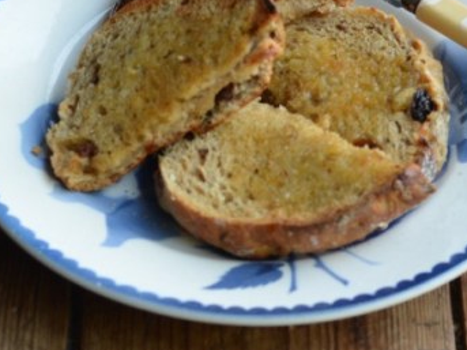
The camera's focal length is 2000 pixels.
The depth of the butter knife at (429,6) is 73.1 centimeters.
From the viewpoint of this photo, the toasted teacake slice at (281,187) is 66.9 centimeters away.
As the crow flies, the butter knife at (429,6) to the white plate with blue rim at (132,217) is 13.8 centimeters.
